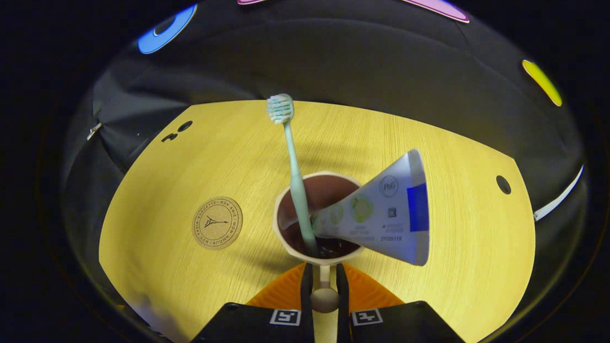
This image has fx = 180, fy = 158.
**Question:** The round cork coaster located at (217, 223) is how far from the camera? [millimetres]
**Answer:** ~219 mm

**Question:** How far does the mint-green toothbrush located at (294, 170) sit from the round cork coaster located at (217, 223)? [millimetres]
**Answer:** ~171 mm

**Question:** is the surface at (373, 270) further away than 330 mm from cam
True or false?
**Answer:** false

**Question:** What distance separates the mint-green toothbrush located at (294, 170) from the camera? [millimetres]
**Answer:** ~124 mm

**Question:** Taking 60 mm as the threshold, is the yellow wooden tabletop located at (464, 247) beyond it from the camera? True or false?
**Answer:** true

